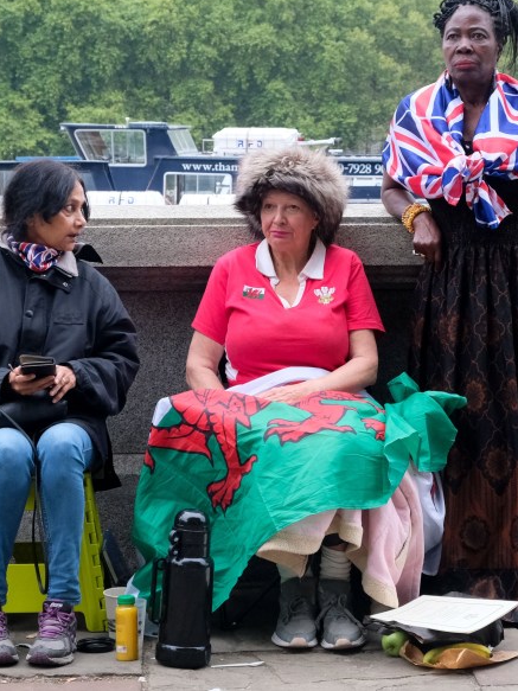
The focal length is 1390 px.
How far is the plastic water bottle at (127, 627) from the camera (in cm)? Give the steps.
Edges: (126, 593), (127, 661)
Real size ~ 18.9 cm
Size in pixels = sqrt((127 - 126)**2 + (661 - 593)**2) = 68 px
Depth = focal length * real size / size in pixels = 1390 * 18.9 / 68 = 386.3 cm
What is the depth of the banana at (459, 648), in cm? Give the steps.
Edges: (422, 656), (492, 650)
Real size ~ 19.1 cm
Size in pixels = sqrt((492 - 422)**2 + (656 - 650)**2) = 70 px
Depth = focal length * real size / size in pixels = 1390 * 19.1 / 70 = 379.3 cm
